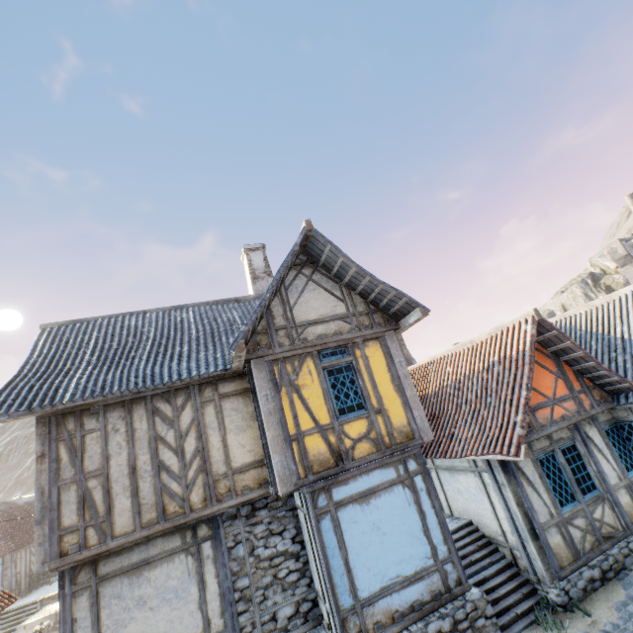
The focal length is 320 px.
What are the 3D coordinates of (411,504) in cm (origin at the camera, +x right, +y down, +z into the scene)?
(218, 430, 723)

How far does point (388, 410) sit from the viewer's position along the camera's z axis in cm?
804

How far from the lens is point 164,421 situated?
7449mm

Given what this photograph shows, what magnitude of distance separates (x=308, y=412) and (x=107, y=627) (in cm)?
572

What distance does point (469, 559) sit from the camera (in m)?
8.10

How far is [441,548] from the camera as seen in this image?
23.1ft

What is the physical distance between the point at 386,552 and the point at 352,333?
4.91 m

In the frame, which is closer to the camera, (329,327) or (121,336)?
(329,327)

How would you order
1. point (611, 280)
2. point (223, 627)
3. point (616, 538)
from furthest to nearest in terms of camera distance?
point (611, 280)
point (616, 538)
point (223, 627)

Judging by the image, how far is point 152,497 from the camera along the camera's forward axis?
6840 millimetres

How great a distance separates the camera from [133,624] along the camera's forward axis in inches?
253

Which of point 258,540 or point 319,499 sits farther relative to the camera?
point 258,540

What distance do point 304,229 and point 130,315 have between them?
20.8 ft

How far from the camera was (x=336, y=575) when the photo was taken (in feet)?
20.8

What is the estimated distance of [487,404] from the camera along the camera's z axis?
8773mm

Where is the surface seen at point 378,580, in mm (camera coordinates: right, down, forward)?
(1267, 5404, 6488)

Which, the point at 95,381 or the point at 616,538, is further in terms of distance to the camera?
the point at 616,538

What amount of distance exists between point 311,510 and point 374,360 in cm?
382

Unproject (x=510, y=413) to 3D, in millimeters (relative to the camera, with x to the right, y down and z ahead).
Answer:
(4723, 2368, 7691)

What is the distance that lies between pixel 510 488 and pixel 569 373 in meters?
3.75

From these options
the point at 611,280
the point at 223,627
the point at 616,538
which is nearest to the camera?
the point at 223,627

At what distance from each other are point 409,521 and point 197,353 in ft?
21.5

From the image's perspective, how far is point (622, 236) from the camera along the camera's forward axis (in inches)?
3041
